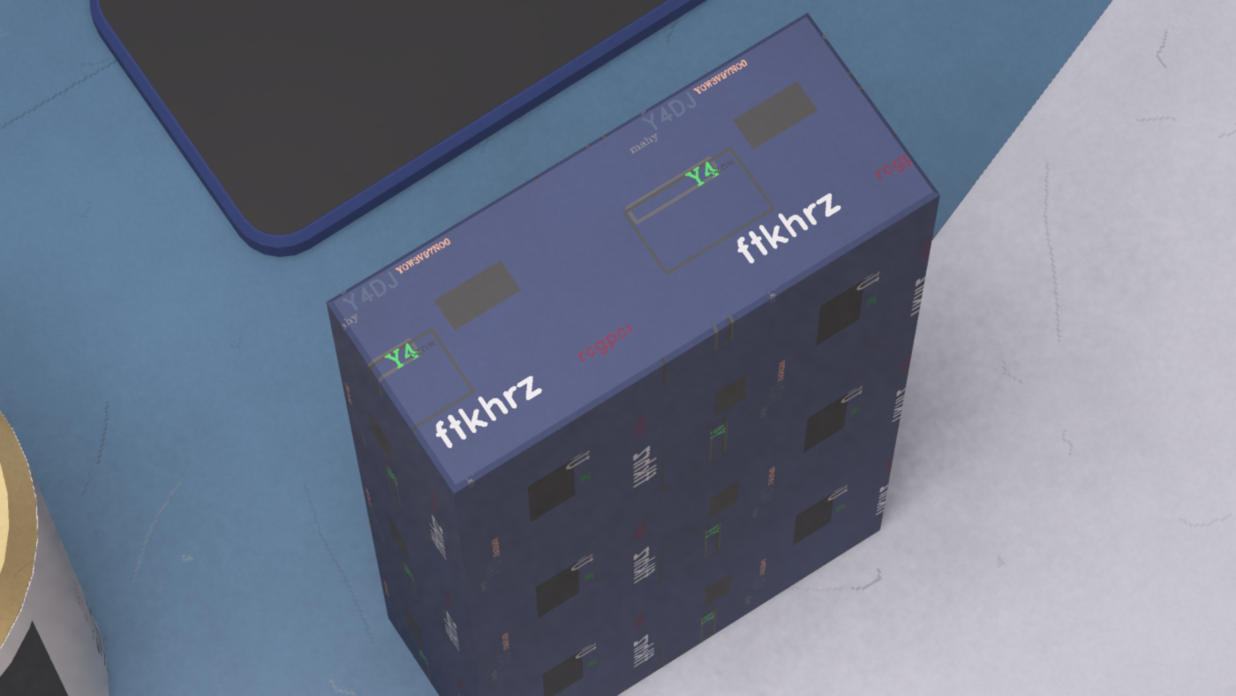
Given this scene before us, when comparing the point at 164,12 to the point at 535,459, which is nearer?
the point at 535,459

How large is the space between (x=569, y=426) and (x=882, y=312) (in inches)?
2.77

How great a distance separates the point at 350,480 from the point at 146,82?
89 mm

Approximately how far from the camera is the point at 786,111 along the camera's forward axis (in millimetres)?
655

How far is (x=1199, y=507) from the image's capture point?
814 millimetres

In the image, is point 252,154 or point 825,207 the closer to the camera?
point 825,207

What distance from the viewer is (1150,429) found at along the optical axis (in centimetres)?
81.9

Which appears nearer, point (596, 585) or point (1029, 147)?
point (596, 585)

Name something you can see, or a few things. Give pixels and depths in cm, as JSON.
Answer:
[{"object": "box", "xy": [642, 380], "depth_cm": 64.2}]

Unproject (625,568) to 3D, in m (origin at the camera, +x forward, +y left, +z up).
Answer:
(0.727, -0.001, -0.037)

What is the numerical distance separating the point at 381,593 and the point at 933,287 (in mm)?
122

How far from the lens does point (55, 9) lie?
850mm

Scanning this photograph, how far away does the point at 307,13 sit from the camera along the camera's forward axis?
84.0cm

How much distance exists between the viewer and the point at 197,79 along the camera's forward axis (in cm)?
83.5

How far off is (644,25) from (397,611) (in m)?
0.132

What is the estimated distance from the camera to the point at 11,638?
699mm

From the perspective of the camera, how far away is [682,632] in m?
0.789

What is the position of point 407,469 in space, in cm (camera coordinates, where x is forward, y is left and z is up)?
(66.7, 3.3, -1.9)
